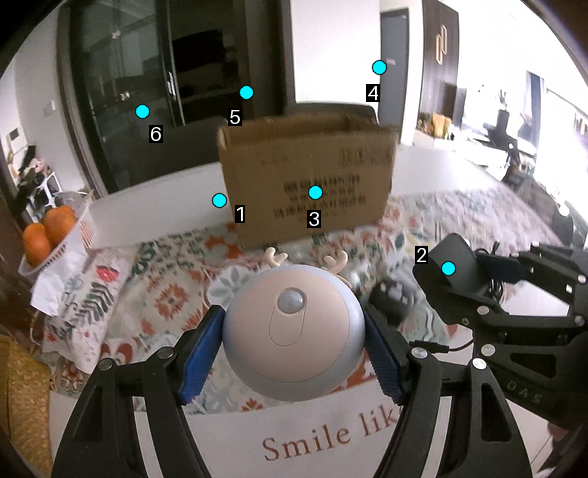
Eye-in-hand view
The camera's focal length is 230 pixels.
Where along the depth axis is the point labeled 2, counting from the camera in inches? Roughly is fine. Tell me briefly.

The camera is 5 in from the point labeled 2.

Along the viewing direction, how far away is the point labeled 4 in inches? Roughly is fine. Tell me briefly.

Looks like 42 in.

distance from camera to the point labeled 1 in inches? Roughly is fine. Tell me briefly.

The camera is 17 in from the point labeled 1.

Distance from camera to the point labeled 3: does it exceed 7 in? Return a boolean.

true

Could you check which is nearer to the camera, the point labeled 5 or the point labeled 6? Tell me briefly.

The point labeled 6 is nearer.

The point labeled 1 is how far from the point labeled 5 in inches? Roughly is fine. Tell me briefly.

Roughly 52 in.

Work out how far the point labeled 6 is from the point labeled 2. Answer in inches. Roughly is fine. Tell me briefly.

It's about 67 in.

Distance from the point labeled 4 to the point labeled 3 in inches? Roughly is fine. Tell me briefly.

About 60 in.

